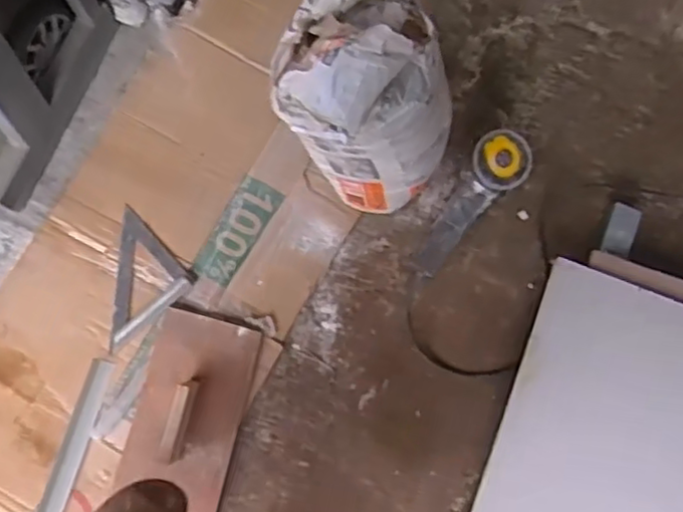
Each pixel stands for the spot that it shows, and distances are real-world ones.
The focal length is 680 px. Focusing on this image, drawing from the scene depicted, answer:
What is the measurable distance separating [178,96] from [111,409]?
581 mm

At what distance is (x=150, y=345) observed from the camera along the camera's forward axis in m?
1.211

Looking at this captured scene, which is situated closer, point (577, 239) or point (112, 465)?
point (112, 465)

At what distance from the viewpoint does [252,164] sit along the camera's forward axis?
4.292 feet

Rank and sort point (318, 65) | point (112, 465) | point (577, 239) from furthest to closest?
point (577, 239) > point (112, 465) > point (318, 65)

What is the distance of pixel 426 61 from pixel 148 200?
2.046ft

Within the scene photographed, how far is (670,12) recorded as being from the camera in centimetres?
144.5

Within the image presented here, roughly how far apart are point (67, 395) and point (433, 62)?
835 mm

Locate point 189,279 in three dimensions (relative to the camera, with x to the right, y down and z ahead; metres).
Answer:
(-0.276, 0.043, 1.238)

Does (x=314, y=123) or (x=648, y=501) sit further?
(x=648, y=501)

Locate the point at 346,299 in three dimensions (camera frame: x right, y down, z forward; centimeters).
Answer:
(0.8, 8.1, 126.9)

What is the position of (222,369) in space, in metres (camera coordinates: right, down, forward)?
(-0.212, 0.203, 1.213)

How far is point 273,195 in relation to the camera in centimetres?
127.2

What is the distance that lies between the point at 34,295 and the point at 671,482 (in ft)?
4.427

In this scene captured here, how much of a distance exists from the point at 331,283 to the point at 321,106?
493 mm

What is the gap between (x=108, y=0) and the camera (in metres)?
1.285

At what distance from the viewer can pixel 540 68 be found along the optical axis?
53.38 inches

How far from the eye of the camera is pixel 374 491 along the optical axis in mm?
1209

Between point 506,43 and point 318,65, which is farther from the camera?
point 506,43

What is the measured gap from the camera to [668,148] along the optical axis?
1356mm

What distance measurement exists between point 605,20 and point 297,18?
2.739 feet

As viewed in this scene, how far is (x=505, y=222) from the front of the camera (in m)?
1.317

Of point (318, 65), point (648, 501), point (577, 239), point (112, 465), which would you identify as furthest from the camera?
point (648, 501)
